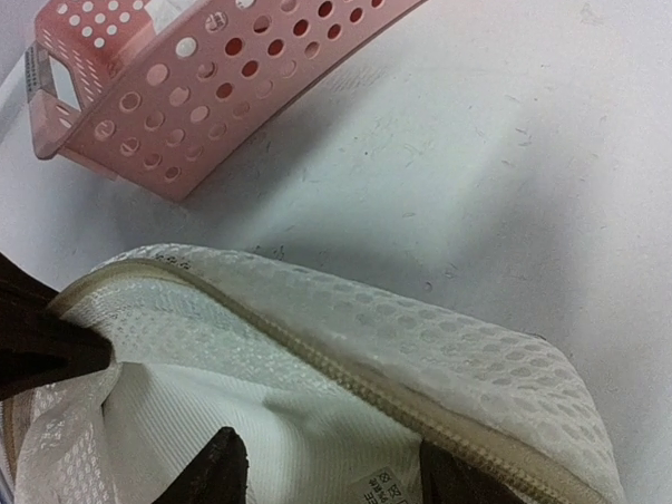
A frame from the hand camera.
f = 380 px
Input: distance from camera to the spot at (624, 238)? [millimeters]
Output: 126 millimetres
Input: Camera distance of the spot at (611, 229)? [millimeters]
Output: 128 millimetres
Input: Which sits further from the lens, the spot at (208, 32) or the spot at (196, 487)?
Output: the spot at (208, 32)
